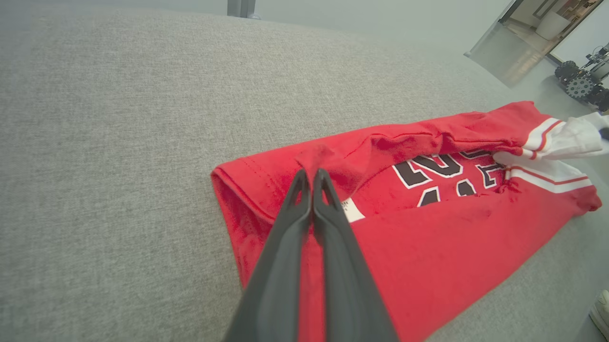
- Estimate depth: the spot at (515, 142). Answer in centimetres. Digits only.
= 23.0
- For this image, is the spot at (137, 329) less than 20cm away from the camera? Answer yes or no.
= yes
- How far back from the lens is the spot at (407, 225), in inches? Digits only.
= 6.6
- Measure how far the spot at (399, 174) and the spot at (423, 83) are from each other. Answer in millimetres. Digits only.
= 190
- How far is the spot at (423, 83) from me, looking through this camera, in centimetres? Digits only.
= 31.7
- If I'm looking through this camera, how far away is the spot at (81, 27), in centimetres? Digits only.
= 19.2
